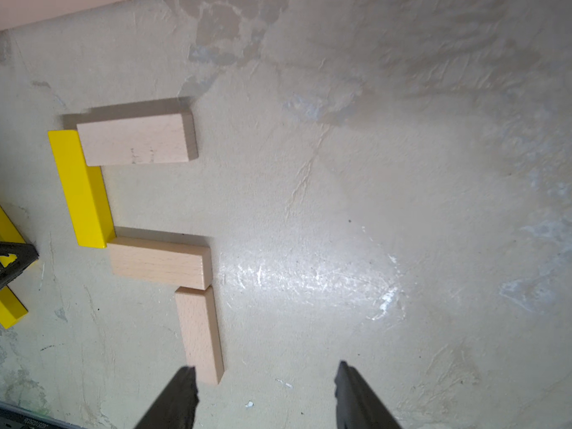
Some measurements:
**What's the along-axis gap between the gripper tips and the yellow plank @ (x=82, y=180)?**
15.4 cm in the pointing direction.

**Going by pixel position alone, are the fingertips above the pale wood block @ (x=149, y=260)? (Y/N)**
N.

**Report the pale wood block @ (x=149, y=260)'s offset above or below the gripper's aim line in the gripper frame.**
Move the gripper 3.7 cm down.

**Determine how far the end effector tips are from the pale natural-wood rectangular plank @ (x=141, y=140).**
Estimated at 17.4 cm.

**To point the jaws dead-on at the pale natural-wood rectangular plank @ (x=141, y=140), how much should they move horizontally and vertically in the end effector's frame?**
Shift 8.9 cm left and 5.2 cm up.

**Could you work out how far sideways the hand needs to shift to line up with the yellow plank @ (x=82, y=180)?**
Approximately 14.9 cm left.

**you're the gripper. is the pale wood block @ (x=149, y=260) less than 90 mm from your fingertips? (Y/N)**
N

